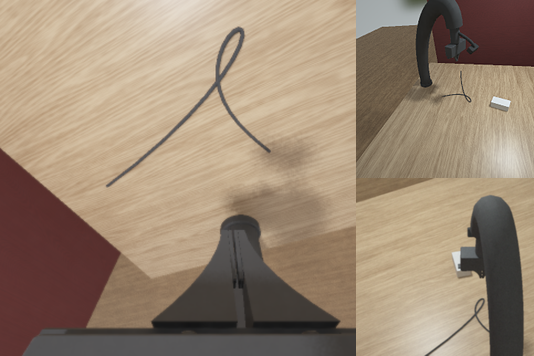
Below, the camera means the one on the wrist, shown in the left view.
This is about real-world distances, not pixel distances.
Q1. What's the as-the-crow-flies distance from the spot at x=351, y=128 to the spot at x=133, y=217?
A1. 456 mm

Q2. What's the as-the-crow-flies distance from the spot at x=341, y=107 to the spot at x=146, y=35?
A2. 297 mm

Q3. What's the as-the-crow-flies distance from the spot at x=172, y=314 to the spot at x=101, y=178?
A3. 383 mm

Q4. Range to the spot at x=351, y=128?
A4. 267 mm

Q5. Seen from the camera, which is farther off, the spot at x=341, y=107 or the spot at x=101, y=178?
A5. the spot at x=101, y=178

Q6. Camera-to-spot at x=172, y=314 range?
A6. 67 mm

